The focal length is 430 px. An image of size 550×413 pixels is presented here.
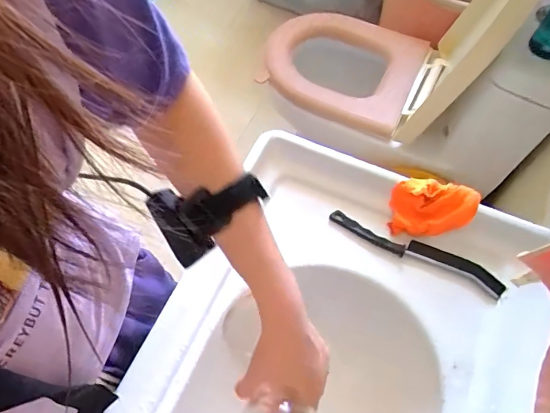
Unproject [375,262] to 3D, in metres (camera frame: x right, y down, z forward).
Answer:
(0.131, 0.072, 0.564)

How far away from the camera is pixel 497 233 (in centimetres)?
55.1

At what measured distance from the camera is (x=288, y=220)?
59.9 cm

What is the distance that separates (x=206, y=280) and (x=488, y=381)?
34.5 centimetres

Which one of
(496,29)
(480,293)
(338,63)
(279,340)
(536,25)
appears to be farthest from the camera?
(338,63)

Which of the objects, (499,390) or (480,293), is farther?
(480,293)

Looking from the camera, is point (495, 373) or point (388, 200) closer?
point (495, 373)

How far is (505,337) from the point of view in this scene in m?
0.51

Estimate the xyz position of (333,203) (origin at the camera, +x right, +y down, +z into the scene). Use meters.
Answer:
(0.080, -0.004, 0.599)

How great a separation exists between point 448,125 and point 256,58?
1.671 ft

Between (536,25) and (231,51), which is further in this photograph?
(231,51)

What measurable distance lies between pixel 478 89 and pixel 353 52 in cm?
43.0

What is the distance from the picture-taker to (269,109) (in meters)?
1.16

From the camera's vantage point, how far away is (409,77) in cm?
127.2

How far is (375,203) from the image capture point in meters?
0.58

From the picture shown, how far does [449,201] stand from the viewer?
54.8 cm

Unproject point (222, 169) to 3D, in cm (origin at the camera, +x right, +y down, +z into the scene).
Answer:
(-4.3, -3.0, 35.5)

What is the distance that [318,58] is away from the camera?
129.5 cm

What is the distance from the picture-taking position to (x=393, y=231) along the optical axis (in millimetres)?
570

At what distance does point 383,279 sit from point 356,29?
913 mm

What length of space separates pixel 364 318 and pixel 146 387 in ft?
0.89

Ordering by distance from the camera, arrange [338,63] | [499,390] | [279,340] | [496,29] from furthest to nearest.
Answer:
[338,63]
[496,29]
[499,390]
[279,340]

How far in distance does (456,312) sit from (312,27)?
980 mm
